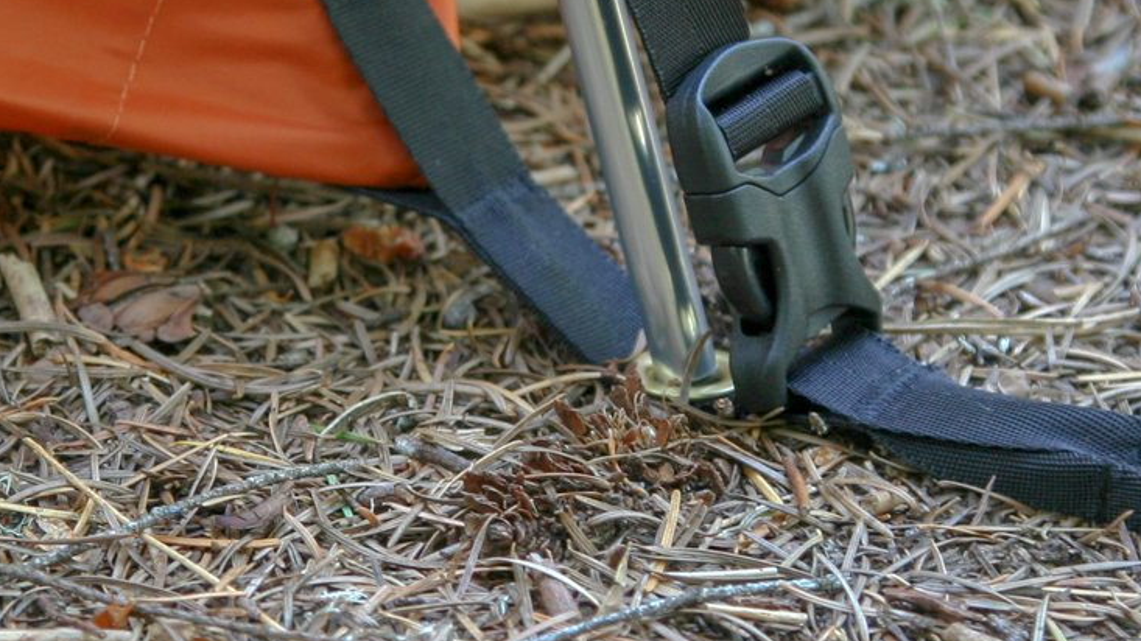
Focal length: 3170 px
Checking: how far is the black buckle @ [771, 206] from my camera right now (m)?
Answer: about 0.553 m
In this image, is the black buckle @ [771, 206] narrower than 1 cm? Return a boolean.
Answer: false
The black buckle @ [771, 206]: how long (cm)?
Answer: about 6.3 cm
